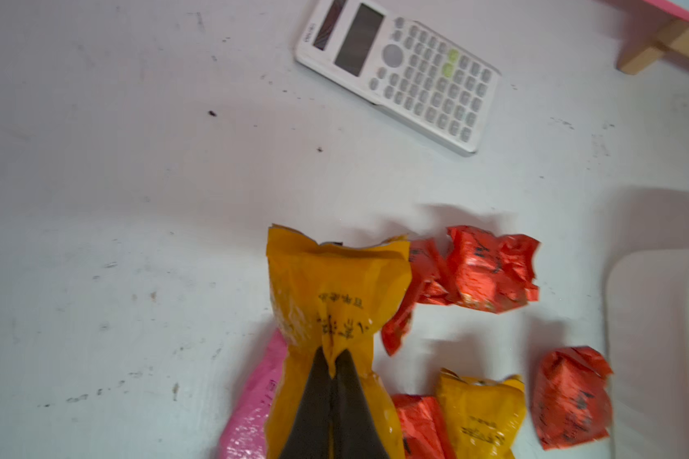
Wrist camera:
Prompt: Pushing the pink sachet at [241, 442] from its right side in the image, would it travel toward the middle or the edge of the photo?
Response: the edge

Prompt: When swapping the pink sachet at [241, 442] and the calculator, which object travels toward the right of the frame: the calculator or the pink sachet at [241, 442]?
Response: the pink sachet

